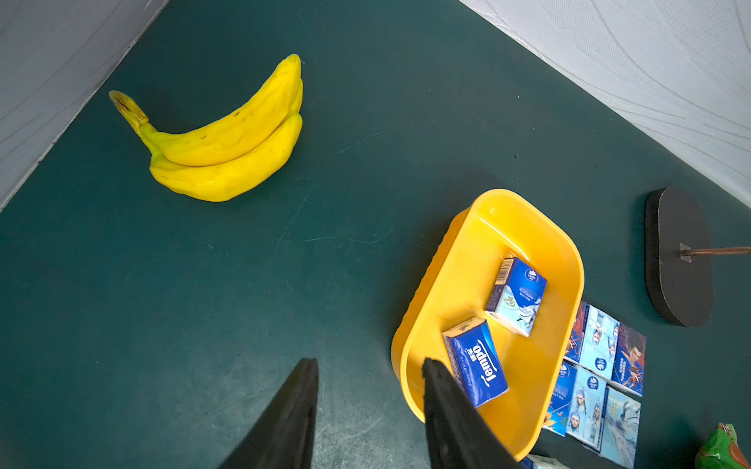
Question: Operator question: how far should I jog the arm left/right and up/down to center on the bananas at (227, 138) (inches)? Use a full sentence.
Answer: Aligning the claw with the bananas at (227, 138) in the gripper's frame takes 5.0 in to the left and 1.9 in up.

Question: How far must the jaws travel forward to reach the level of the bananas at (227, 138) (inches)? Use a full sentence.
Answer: The forward offset of the bananas at (227, 138) from the gripper's fingertips along the tool axis is 7.1 in.

